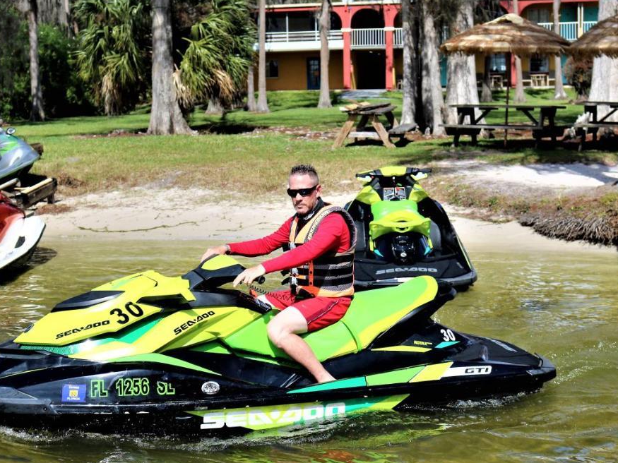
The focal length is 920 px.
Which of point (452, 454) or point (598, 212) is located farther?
point (598, 212)

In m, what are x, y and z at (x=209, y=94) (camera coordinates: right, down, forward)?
(-2.89, -3.96, 26.62)

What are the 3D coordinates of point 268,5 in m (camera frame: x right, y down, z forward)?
(-2.42, -13.35, 54.24)

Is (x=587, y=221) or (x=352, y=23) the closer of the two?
(x=587, y=221)

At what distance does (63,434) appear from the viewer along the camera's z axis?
556 centimetres

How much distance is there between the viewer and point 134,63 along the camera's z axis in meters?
26.7

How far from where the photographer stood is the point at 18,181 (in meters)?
13.8

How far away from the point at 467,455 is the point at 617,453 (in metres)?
0.91

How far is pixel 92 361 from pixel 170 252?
23.0ft

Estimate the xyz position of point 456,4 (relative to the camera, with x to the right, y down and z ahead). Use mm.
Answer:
(3445, -5300, 21505)

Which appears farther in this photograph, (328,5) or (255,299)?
(328,5)

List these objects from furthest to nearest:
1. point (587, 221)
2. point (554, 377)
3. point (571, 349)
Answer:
point (587, 221) → point (571, 349) → point (554, 377)

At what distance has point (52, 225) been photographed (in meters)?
14.6

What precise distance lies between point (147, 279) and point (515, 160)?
1320 centimetres

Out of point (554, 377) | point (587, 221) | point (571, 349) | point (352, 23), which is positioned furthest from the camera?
point (352, 23)

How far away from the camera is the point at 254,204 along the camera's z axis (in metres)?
15.0

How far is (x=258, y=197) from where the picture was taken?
1538 cm

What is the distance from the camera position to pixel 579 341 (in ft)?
25.9

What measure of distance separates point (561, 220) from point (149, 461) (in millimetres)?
8906

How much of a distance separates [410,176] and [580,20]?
41721 mm

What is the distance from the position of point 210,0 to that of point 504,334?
22015mm

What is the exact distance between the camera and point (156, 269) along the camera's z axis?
11.3 m

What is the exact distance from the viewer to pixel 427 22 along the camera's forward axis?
2190cm
